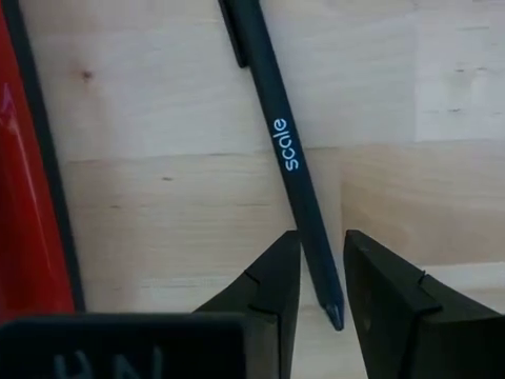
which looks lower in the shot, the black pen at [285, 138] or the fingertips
In the shot, the fingertips appear lower than the black pen at [285, 138].
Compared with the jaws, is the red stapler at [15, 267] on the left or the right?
Left, I think.
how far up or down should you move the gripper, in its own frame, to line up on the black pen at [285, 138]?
It's 32 mm up.
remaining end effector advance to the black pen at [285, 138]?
Something like 25 mm.
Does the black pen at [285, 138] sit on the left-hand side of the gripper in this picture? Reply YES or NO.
YES
